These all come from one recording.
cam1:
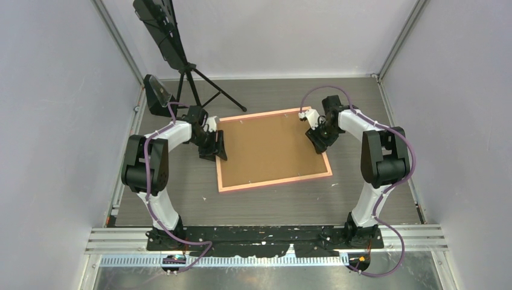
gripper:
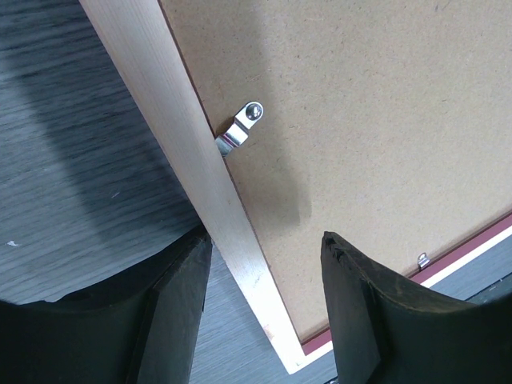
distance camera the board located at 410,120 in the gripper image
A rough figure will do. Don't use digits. Sixteen centimetres.
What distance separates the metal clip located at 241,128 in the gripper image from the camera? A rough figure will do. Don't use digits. Twelve centimetres.
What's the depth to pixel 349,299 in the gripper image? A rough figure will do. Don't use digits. Nine centimetres.
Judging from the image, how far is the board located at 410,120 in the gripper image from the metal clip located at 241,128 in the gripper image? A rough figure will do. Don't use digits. Nine centimetres.
